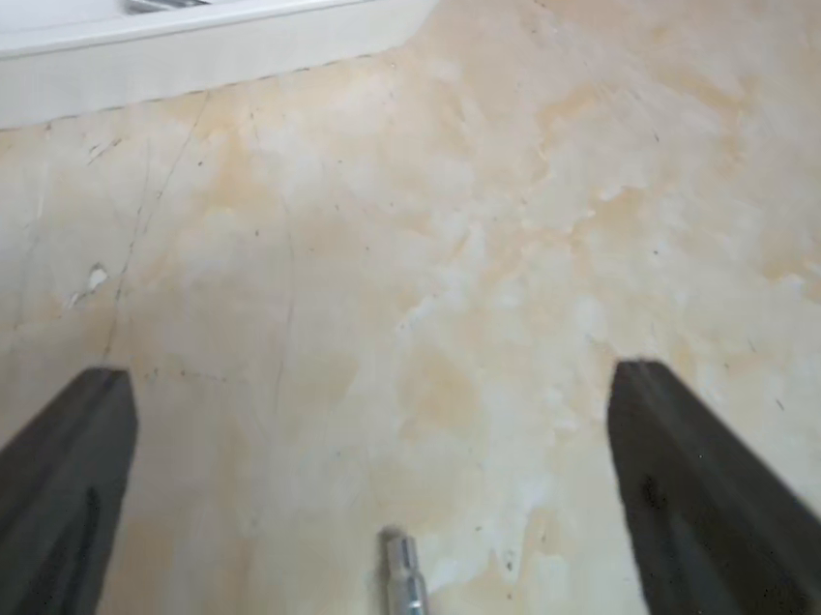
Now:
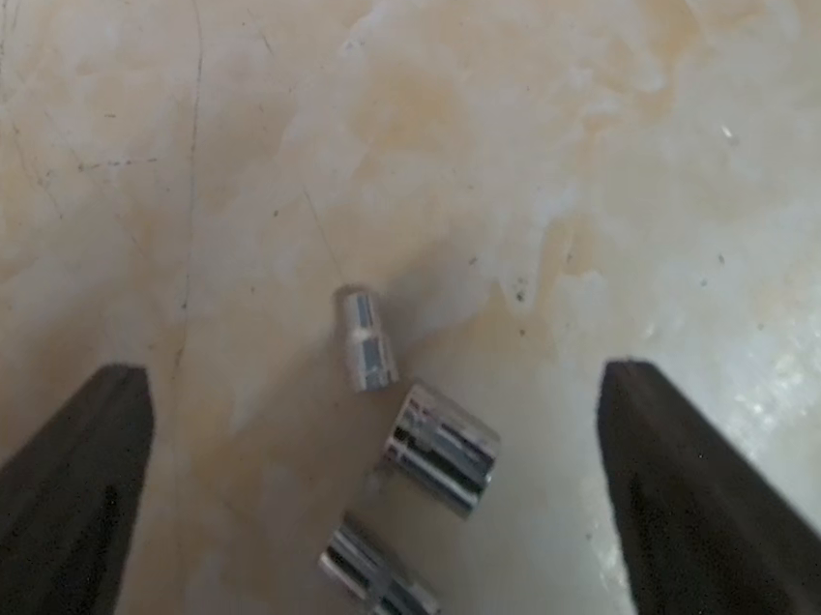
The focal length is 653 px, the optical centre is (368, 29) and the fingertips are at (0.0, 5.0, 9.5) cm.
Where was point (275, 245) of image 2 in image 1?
[334, 481]
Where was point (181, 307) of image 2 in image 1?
[252, 523]
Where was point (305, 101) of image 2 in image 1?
[367, 363]
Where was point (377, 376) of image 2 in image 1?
[416, 609]
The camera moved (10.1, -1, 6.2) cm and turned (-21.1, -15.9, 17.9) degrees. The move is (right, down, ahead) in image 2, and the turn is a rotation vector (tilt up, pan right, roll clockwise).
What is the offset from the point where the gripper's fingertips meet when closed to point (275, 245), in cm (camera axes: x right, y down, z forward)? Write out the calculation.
In image 1: (334, 481)
Lens distortion: small
Corrected for the turn = (334, 481) rotated by (21.1, 15.9, -17.9) degrees = (600, 165)
Shift in x = 600 - 275 = 325 px
Pixels from centre = 600 - 368 = 232 px
Depth = (focal length * move right - pixels from centre * move ahead) / shift = (653 * 10.1 - 232 * 6.2) / 325 = (6595.3 - 1438.4) / 325 = 5156.9 / 325 = 15.9 cm
Right of the camera ≈ -2.3 cm
Down from the camera ≈ 4.9 cm
Offset = (right, down, depth) - fingertips = (-2.3, 4.9, 15.9) - (0.0, 5.0, 9.5) = (-2.3, -0.1, 6.4) cm
Would the fingertips close on that exact spot? no
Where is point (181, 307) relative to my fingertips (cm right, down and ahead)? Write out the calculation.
In image 1: (252, 523)
Lens distortion: small
Corrected for the turn = (252, 523) rotated by (21.1, 15.9, -17.9) degrees = (537, 207)
Shift in x = 537 - 181 = 356 px
Pixels from centre = 537 - 368 = 169 px
Depth = (focal length * move right - pixels from centre * move ahead) / shift = (653 * 10.1 - 169 * 6.2) / 356 = (6595.3 - 1047.8) / 356 = 5547.5 / 356 = 15.6 cm
Right of the camera ≈ -4.5 cm
Down from the camera ≈ 6.2 cm
Offset = (right, down, depth) - fingertips = (-4.5, 6.2, 15.6) - (0.0, 5.0, 9.5) = (-4.5, 1.2, 6.1) cm
Would the fingertips close on that exact spot? no
